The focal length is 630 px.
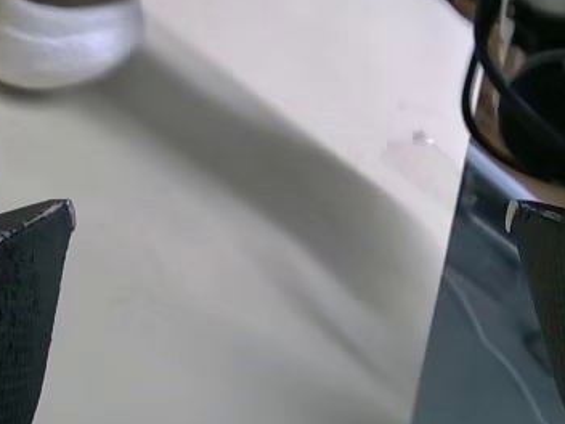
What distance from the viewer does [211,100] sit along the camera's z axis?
327 millimetres

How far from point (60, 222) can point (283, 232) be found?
20.9 centimetres

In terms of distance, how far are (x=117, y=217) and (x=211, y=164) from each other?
2.51 inches

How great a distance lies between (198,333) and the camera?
0.239 m

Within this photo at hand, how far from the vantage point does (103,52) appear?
0.261 m

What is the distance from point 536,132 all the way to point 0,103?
0.218 m

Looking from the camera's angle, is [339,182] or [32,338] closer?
[32,338]

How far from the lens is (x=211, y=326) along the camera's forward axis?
0.244m

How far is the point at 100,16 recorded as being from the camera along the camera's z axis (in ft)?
0.813

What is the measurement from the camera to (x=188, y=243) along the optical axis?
262mm

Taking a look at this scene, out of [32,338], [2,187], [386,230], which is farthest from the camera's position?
[386,230]

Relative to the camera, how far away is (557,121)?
0.883ft

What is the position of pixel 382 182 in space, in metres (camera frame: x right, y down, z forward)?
(0.058, -0.018, 0.375)

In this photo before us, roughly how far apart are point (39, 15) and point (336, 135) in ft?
0.632

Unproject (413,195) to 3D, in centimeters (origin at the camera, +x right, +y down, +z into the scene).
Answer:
(7.8, -1.1, 38.7)

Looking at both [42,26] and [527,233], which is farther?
[42,26]

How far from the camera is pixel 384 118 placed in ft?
1.385

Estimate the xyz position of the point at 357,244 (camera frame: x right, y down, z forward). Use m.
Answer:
(0.037, 0.016, 0.326)

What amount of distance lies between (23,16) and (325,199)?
172 millimetres

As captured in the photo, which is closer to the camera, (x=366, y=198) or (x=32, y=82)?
(x=32, y=82)

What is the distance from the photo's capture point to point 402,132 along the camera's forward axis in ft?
1.392

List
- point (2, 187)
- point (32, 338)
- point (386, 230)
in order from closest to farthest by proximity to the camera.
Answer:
point (32, 338)
point (2, 187)
point (386, 230)

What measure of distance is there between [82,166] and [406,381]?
0.167 m
